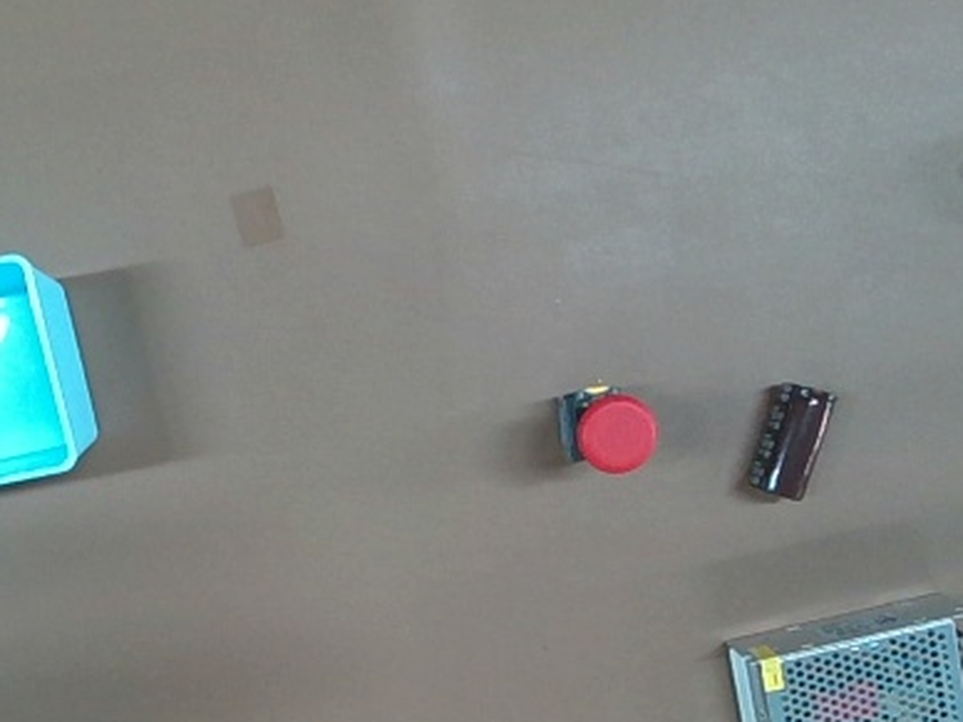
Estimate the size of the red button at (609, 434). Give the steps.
True span: about 3.9 cm
Edges: (577, 434), (656, 434)
Apparent span = 656 - 577 = 79 px
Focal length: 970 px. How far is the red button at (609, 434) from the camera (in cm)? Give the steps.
Depth = focal length * true span / apparent span = 970 * 3.9 / 79 = 47.9 cm
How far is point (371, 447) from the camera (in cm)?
54.6
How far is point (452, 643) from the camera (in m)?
0.562
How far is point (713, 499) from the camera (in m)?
0.550
